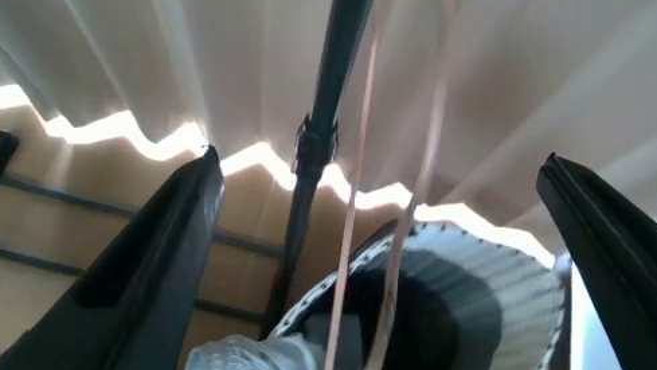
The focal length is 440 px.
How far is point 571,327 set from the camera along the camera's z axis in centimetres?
101.8

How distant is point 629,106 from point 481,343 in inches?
18.87

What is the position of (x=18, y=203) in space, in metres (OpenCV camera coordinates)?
(-0.680, 0.042, 0.990)

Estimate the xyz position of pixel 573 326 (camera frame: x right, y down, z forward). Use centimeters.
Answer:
(59.2, 34.2, 101.3)

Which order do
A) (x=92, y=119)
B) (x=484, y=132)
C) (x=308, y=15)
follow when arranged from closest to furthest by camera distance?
1. (x=308, y=15)
2. (x=484, y=132)
3. (x=92, y=119)

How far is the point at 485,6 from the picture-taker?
0.569 m

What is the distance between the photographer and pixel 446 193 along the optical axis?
3.401ft

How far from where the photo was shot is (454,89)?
0.748m

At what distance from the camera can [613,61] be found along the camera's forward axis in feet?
1.925

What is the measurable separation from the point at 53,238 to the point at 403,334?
79.5 cm

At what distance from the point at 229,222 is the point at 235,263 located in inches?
3.77

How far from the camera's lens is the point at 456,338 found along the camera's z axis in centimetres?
88.5

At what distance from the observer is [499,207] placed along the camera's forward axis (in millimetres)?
1015

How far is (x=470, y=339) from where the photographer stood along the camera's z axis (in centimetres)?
83.5

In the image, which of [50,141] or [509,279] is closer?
[509,279]

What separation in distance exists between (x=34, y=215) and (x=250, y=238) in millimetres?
471

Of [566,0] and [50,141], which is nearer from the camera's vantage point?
[566,0]

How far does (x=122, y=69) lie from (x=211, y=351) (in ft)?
1.942

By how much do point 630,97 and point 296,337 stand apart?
0.597 meters

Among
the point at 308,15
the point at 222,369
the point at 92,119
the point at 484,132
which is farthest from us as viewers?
the point at 92,119

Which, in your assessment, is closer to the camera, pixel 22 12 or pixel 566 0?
pixel 566 0

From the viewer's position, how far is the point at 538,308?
2.261 ft

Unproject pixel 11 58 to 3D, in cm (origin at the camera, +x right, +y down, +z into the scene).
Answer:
(-59.2, -23.7, 84.5)
